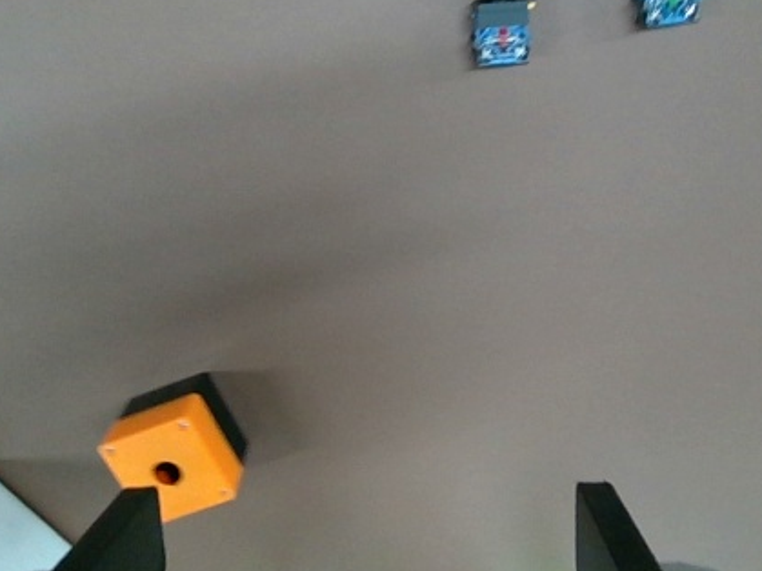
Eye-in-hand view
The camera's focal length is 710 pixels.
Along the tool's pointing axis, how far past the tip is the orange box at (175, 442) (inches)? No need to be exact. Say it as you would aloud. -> Thirteen inches.
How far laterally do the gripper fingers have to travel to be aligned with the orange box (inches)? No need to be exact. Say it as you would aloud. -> Left six inches.
